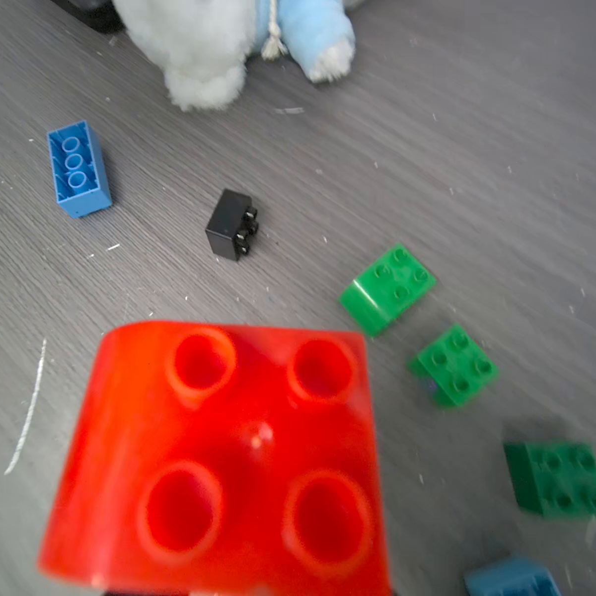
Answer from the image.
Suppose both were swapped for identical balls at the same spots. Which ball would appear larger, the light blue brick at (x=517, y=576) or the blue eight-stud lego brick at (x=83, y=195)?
the light blue brick
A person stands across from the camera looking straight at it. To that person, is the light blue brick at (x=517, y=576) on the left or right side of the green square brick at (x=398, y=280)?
left
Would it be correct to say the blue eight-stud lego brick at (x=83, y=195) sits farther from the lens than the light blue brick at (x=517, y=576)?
yes
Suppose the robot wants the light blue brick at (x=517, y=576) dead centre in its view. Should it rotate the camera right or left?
right
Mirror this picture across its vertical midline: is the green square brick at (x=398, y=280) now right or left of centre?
left
